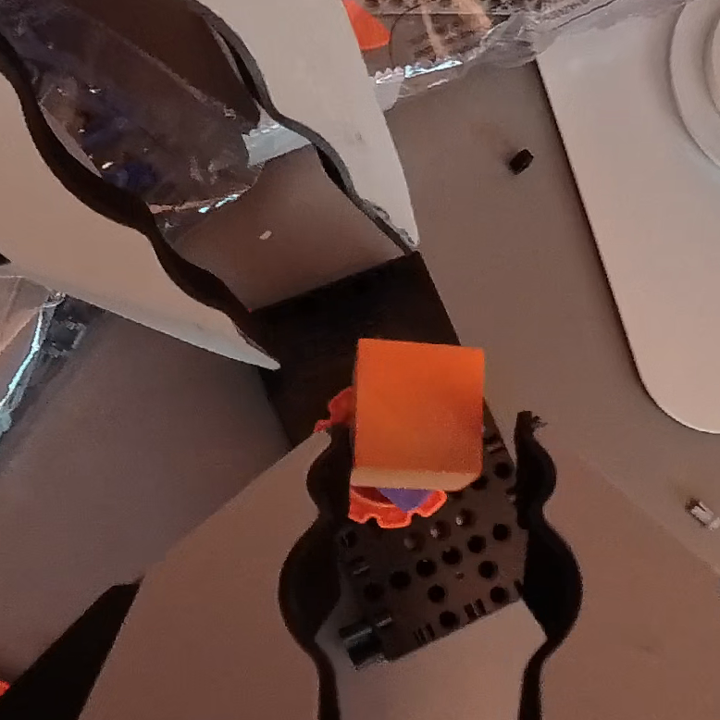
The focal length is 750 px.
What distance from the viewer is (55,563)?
0.217 meters

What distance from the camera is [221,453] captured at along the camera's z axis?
0.753 feet

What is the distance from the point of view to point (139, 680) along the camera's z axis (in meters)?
0.076

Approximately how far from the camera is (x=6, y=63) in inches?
5.42

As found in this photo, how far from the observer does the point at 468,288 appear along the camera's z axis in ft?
0.820

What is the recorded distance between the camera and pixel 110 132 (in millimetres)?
228

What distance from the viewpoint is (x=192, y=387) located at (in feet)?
0.769

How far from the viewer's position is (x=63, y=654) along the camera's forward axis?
81 millimetres
